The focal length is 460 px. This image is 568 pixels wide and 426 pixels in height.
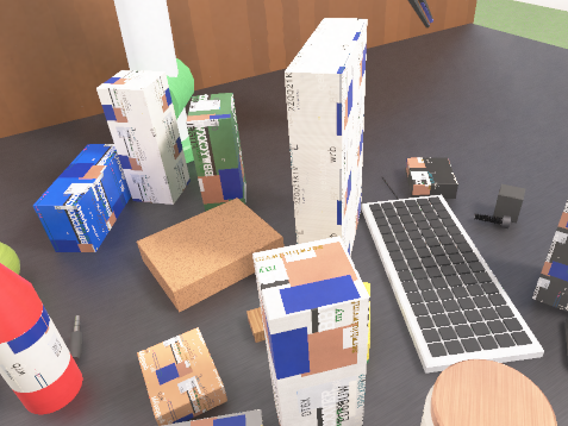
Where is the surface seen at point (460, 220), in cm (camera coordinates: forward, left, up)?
(69.0, -26.8, -1.2)

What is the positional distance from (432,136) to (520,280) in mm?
404

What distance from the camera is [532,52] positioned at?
4.110 ft

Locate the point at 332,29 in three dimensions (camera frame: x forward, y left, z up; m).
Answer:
(0.529, -0.057, 0.213)

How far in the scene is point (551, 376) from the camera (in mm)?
474

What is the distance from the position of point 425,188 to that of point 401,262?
0.583 feet

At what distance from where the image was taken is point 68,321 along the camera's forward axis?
1.927ft

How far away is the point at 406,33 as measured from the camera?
141.7 cm

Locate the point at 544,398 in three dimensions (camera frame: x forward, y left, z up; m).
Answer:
(0.312, -0.180, -0.128)

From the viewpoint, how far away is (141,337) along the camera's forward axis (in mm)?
559

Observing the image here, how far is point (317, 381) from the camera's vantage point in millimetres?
350

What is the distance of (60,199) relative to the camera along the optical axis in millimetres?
655

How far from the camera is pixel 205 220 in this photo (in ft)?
2.212

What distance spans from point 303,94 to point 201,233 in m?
0.289

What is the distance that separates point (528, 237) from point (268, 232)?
37.2cm

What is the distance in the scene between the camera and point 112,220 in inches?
29.24
